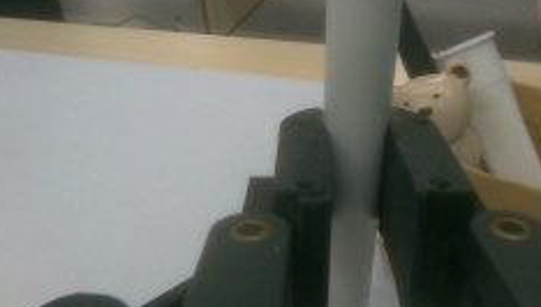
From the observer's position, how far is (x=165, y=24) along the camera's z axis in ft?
6.90

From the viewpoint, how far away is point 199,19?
182.4 centimetres

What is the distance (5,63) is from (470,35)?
1.74 meters

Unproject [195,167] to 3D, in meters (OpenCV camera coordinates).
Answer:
(-0.044, 0.008, 0.306)

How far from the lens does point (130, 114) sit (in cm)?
35.8

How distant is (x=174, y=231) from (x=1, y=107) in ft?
0.66

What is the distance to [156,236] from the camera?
26.7cm

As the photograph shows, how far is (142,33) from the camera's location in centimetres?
50.7

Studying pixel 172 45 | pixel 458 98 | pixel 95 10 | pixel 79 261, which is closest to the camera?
pixel 458 98

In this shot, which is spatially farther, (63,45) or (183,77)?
(63,45)

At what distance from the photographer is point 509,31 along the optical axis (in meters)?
1.83

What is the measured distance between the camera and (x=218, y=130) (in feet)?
1.09

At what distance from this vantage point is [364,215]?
3.81 inches

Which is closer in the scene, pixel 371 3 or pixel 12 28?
pixel 371 3

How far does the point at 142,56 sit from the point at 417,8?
182.1 cm

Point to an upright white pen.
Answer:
(364, 72)

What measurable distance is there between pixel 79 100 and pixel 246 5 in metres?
1.77

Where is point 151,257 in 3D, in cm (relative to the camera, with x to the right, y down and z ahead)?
(-5.8, 5.1, 25.6)
